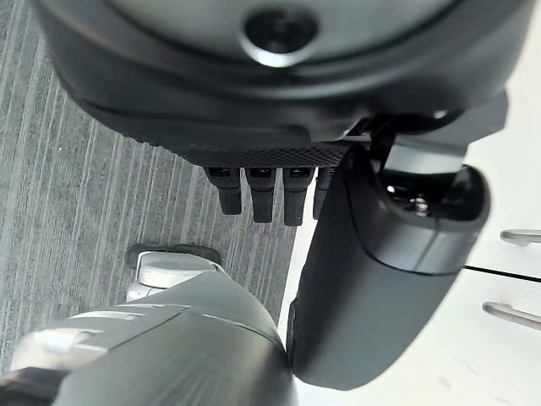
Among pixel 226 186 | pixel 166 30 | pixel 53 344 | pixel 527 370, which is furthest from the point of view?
pixel 527 370

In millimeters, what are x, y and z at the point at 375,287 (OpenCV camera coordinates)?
(23, 18, 63)

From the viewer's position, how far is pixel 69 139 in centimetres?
46.6

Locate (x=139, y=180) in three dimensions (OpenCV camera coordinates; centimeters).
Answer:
(-28.0, -6.3, 50.2)

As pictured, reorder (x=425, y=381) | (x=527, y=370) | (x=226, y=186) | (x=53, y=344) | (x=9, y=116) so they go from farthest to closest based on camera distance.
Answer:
(x=9, y=116), (x=425, y=381), (x=527, y=370), (x=226, y=186), (x=53, y=344)

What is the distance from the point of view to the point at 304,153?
0.095 meters

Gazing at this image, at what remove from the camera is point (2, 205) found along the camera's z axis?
0.438 metres

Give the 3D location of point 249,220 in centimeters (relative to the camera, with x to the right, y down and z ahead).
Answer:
(-7.4, 1.7, 57.1)

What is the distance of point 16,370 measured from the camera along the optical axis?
0.071m

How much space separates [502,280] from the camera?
21.4 cm

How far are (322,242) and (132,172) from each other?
0.530m

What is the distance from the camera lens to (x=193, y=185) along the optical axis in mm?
531

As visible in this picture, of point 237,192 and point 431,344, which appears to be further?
point 431,344

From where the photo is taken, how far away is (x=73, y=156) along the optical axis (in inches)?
18.45

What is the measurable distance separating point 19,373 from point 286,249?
0.541 metres

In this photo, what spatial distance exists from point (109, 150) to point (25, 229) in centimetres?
19.9

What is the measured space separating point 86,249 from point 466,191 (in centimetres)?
59.2

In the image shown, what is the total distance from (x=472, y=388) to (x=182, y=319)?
26.6cm

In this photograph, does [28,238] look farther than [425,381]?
Yes

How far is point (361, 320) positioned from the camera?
2.75 inches

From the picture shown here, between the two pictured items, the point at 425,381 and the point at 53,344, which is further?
the point at 425,381

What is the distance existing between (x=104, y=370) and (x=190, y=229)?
486mm

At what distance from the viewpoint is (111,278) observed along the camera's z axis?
1.621 ft
